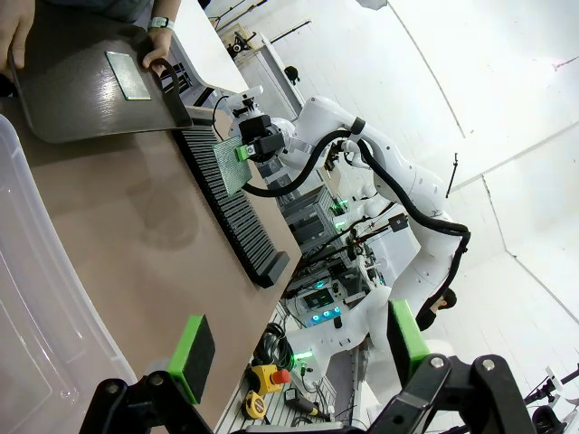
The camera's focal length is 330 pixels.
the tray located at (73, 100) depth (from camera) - 42cm
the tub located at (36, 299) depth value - 27cm
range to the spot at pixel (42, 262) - 26cm
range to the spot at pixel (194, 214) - 68cm
